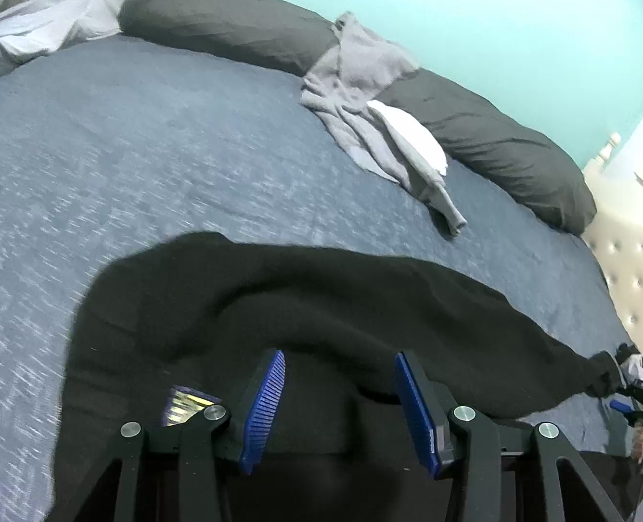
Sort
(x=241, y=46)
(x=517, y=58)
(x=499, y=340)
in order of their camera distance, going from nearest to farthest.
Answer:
(x=499, y=340) → (x=241, y=46) → (x=517, y=58)

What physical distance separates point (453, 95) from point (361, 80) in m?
0.339

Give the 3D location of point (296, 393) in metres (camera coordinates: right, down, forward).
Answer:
(-0.014, 0.071, 0.148)

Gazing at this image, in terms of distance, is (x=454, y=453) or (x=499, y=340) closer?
(x=454, y=453)

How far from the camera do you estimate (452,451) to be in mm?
60

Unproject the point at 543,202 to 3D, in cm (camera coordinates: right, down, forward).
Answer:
(75.5, -21.4, 79.2)

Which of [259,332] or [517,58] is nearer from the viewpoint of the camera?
[259,332]

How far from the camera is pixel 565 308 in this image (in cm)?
48.2

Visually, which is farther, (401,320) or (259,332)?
(401,320)

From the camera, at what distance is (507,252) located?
1.668ft

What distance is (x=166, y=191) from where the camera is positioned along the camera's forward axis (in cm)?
24.4

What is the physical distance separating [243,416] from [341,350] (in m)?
0.094

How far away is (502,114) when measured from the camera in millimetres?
808

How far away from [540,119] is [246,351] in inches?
52.08

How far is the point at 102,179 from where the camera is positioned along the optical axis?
0.218 meters

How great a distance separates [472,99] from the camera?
78.2cm

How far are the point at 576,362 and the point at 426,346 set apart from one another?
31.5 cm

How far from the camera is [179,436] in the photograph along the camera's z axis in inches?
2.57

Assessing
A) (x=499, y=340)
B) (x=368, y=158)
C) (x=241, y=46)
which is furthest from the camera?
(x=241, y=46)

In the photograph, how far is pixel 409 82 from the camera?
2.294ft

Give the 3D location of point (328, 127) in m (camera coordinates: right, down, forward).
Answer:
(0.010, -0.246, 0.503)

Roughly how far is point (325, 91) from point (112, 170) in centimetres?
50.7

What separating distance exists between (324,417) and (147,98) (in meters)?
0.484
